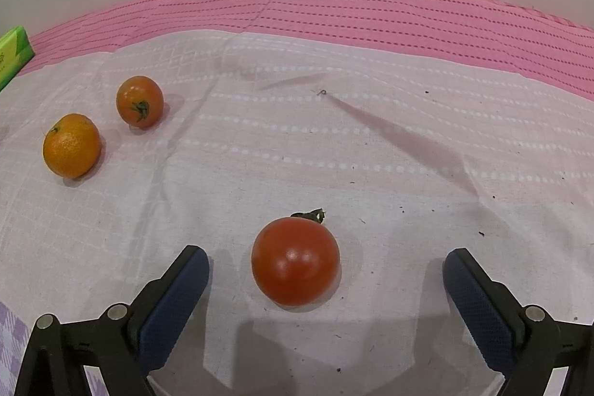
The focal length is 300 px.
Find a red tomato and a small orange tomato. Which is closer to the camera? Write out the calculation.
Red tomato: pixel (296, 255), depth ~ 8.8 cm
Small orange tomato: pixel (138, 96), depth ~ 13.9 cm
Depths: 8.8 < 13.9
Closer: red tomato
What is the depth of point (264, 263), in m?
0.089
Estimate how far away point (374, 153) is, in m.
0.137
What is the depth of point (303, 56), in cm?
18.4
